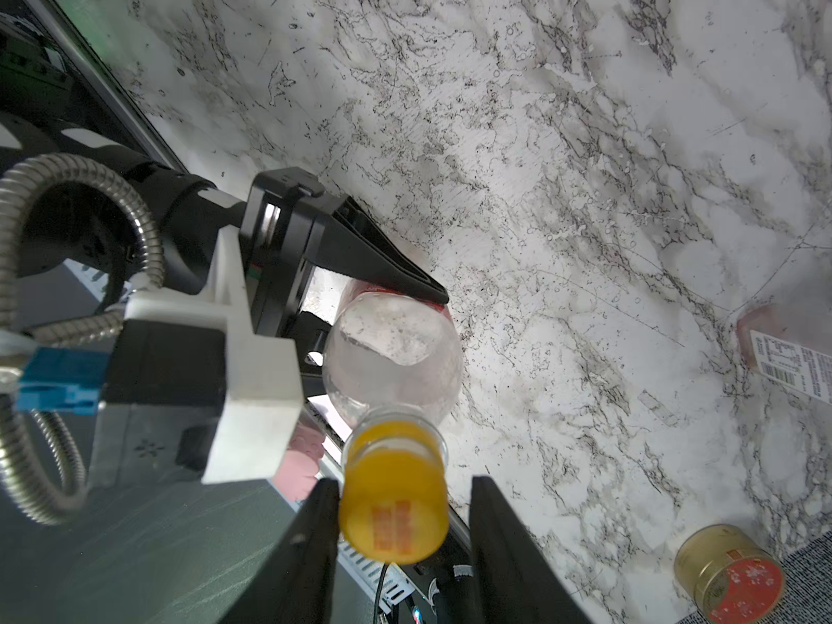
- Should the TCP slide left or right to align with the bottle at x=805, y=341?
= right
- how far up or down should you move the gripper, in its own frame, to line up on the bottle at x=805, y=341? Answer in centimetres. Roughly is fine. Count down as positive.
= 7
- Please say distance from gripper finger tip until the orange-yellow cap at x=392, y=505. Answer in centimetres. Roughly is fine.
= 2
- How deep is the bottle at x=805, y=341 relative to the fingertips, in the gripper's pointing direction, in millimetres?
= 193
